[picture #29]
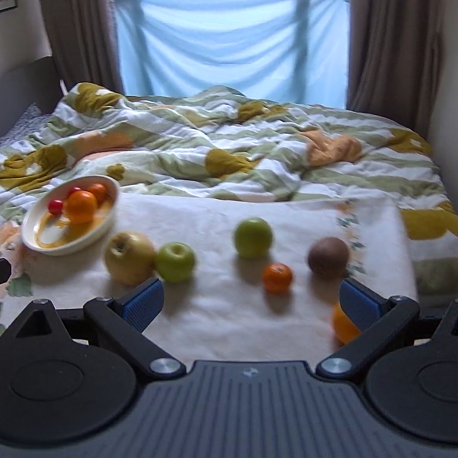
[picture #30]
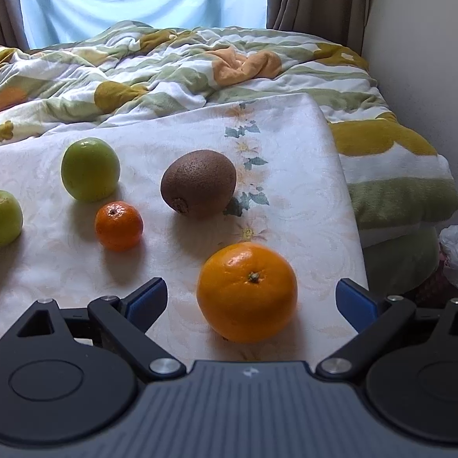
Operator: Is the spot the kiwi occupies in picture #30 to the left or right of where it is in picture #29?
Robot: left
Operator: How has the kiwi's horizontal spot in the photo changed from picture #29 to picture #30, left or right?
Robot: left
